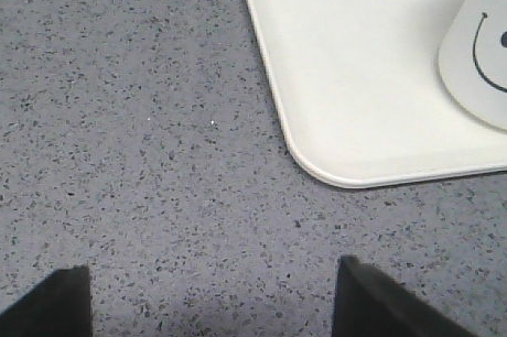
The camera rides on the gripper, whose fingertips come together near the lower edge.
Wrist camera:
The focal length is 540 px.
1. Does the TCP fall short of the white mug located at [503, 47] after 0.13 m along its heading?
yes
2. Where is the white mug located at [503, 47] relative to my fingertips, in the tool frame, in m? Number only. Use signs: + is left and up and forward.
[-0.145, 0.037, 0.177]
